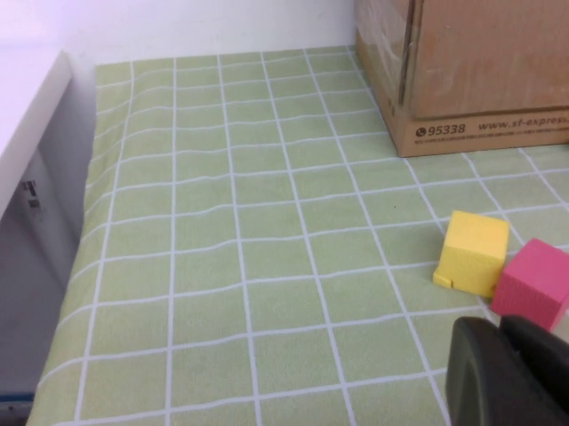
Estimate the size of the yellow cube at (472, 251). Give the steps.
Actual size ≈ 5.1 cm
Edges: (463, 290), (482, 215)
Size in pixels = √((482 - 463)² + (290 - 215)²) = 77 px
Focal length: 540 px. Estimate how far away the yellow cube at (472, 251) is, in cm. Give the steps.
Depth = focal length · actual size / size in pixels = 540 · 5.1 / 77 = 35.8 cm
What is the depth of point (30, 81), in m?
0.562
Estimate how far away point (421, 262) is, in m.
0.379
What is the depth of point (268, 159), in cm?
48.2
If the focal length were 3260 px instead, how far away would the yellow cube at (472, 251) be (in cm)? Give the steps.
Depth = focal length · actual size / size in pixels = 3260 · 5.1 / 77 = 215.9 cm
